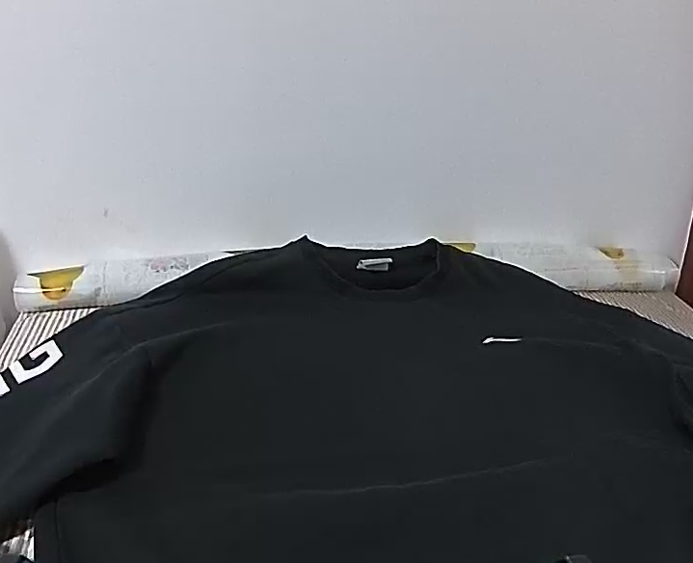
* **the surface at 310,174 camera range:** 705 millimeters
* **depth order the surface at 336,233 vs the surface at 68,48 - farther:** the surface at 336,233
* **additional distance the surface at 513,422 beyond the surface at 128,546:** 144 millimeters
